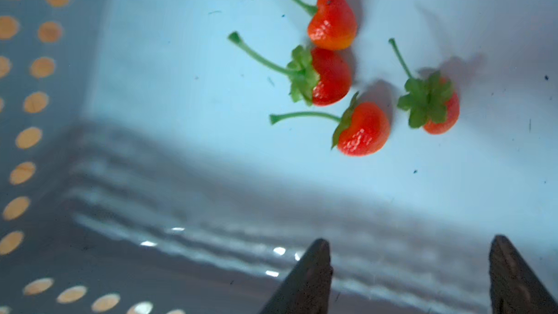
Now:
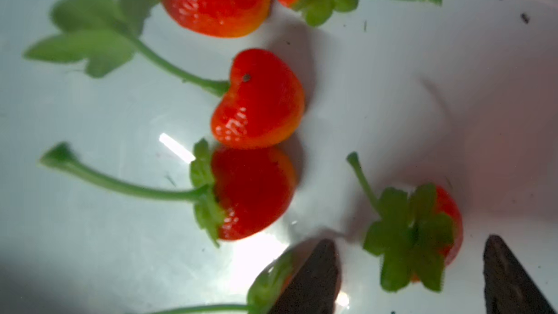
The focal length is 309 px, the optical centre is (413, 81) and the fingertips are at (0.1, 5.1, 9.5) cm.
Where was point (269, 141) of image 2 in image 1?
[339, 45]
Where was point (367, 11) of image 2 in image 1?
out of view
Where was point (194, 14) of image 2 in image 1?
out of view
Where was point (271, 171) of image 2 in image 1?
[340, 64]
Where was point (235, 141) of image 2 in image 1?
[322, 39]
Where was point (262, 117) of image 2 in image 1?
[337, 26]
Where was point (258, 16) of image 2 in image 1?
out of view
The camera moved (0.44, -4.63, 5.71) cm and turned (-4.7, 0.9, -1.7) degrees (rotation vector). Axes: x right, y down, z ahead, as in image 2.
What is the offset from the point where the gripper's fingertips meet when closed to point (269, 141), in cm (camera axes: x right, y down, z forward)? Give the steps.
In image 1: (339, 45)
Lens distortion: small
With the camera's turn undone = (339, 45) rotated by (4.7, -0.9, 1.7) degrees = (334, 17)
Disparity in y = 17 - 141 = -124 px
Pixels from centre = 17 - 81 = -64 px
Depth = (focal length × move down - pixels from centre × move ahead) / disparity = (309 × (-4.63) - (-64) × 5.71) / (-124) = (-1430.67 - (-365.44)) / (-124) = -1065.23 / (-124) = 8.6 cm
Right of the camera = (x - centre x) × depth / focal length = (269 - 413) × 8.6 / 309 = -4.0 cm
Down from the camera = (y - centre y) × depth / focal length = (141 - 81) × 8.6 / 309 = 1.7 cm
From the fingertips = (right, down, depth) - fingertips = (-4.0, 1.7, 8.6) - (0.1, 5.1, 9.5) = (-4.1, -3.4, -0.9) cm
Between the fingers? no
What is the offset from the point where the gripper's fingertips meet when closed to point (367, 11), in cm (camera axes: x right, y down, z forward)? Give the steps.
In image 1: out of view, so can't triangulate
Depth by eye ≈ 9.9 cm
Right of the camera ≈ -1.5 cm
Down from the camera ≈ -2.1 cm
From the fingertips = (right, down, depth) - fingertips = (-1.5, -2.1, 9.9) - (0.1, 5.1, 9.5) = (-1.6, -7.2, 0.4) cm
Between the fingers? no
